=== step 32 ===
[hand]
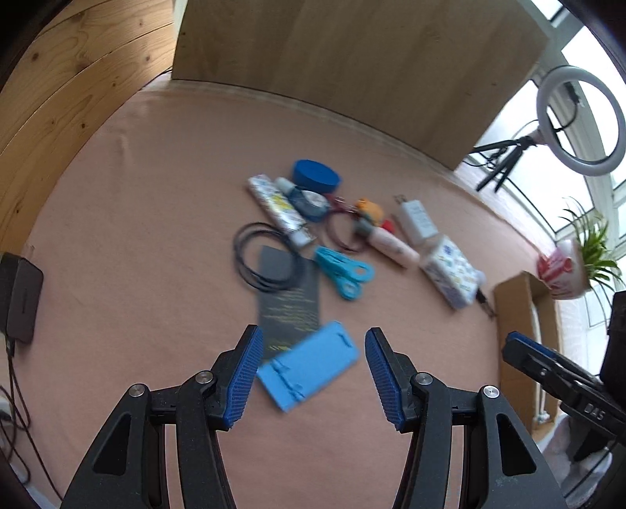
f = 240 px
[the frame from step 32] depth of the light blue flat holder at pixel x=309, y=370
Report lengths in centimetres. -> I'd estimate 15.9 cm.
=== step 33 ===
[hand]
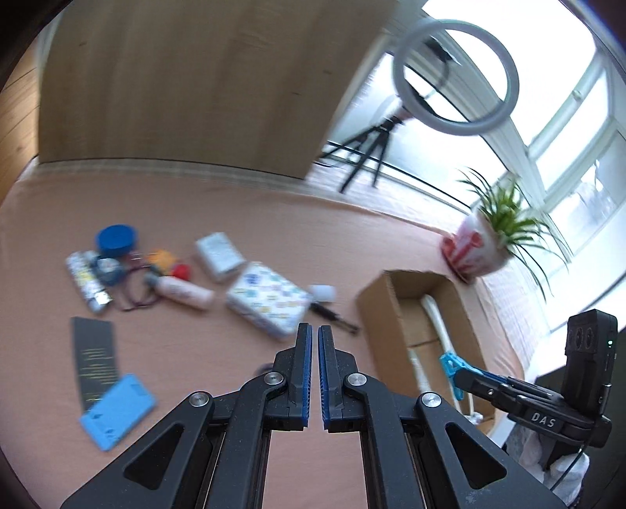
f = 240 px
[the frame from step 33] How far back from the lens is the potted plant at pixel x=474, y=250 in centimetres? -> 45.1 cm, roughly.
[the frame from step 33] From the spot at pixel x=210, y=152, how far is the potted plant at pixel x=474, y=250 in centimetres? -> Approximately 55.7 cm.
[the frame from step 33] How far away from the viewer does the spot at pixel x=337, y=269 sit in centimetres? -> 33.4 cm from the camera.
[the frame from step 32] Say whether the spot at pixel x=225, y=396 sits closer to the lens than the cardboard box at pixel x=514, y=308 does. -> Yes.
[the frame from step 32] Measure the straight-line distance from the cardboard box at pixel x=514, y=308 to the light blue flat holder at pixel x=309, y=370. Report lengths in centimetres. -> approx 29.4 cm
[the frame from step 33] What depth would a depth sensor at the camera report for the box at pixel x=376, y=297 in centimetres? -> It's roughly 27.8 cm from the lens.
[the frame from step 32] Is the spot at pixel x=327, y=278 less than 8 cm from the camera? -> No.
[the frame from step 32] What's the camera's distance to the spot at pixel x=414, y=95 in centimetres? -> Maybe 28.6 cm.
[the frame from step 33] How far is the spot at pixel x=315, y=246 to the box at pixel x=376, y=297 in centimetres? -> Roughly 11.6 cm.
